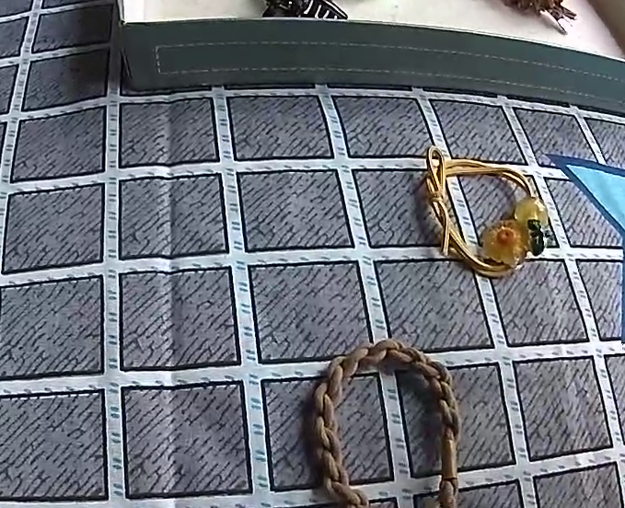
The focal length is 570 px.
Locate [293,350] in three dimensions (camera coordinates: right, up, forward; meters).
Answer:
(-0.006, -0.030, 0.176)

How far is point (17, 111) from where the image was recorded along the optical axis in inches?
8.34

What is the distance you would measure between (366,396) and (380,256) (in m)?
0.050

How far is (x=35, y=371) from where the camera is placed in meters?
0.160

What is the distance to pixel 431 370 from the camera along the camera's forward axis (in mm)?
174

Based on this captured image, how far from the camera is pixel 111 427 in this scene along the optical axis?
15.5 centimetres

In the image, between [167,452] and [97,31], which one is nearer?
[167,452]

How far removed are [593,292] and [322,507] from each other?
13.4 centimetres

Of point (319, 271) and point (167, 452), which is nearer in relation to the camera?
point (167, 452)

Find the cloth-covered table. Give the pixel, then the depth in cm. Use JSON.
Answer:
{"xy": [8, 277], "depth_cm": 17.5}

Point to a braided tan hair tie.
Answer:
(387,439)

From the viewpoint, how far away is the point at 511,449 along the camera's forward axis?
0.559 feet

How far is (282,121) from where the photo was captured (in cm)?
22.0

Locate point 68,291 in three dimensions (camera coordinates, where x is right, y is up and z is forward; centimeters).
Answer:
(-8.0, -1.1, 17.5)

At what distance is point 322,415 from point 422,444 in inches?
1.34

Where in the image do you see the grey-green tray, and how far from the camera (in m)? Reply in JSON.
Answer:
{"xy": [377, 65], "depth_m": 0.229}

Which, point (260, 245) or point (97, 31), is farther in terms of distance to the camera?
point (97, 31)

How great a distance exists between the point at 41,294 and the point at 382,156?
0.135 meters

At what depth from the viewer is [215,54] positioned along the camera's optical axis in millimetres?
212

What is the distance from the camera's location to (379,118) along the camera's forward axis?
0.228 metres
